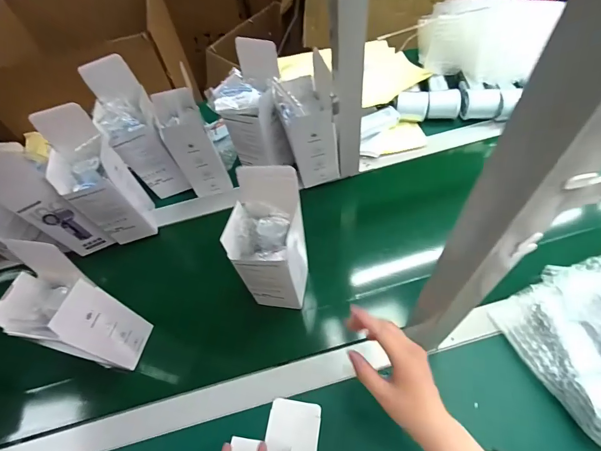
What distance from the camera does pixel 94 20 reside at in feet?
2.747

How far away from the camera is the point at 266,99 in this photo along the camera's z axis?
0.544m

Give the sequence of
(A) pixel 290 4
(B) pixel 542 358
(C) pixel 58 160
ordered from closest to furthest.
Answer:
(B) pixel 542 358
(C) pixel 58 160
(A) pixel 290 4

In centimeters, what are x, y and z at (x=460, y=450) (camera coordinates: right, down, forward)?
(14.4, 20.3, 31.8)

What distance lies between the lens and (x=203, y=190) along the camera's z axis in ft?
2.183

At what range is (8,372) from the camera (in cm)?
59.7

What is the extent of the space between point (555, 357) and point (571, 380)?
0.031 metres

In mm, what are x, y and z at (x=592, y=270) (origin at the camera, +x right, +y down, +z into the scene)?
(371, 57, 448)

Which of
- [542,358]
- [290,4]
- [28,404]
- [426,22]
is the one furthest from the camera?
[290,4]

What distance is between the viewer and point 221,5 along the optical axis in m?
1.604

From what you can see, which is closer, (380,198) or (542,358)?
(542,358)

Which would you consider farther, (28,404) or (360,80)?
(28,404)

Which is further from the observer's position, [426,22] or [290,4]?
[290,4]

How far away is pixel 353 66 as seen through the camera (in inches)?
19.45

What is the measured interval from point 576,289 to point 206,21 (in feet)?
5.802

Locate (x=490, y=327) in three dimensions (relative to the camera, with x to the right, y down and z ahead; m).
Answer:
(0.274, 0.147, 0.508)

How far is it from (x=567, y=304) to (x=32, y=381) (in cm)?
86.2

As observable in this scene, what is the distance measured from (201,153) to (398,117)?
0.385 m

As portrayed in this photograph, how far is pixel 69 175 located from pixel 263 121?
302mm

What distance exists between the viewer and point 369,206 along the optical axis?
82.1cm

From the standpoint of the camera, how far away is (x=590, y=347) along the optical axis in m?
0.446

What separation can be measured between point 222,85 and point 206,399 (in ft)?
1.568

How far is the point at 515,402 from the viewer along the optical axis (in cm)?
47.4
